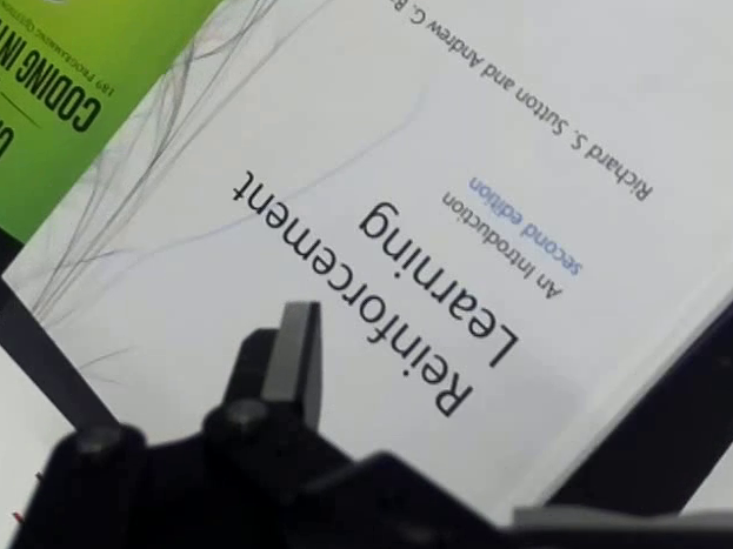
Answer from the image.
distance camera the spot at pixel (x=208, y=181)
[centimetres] Approximately 27 centimetres.
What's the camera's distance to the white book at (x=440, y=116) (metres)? Approximately 0.24 metres.
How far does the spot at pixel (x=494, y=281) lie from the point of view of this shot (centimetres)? Approximately 23 centimetres.
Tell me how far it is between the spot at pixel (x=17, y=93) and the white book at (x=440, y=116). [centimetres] Approximately 25 centimetres.
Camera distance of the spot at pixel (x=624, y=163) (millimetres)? Approximately 222 millimetres.
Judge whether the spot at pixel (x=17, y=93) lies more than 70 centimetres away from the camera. No.
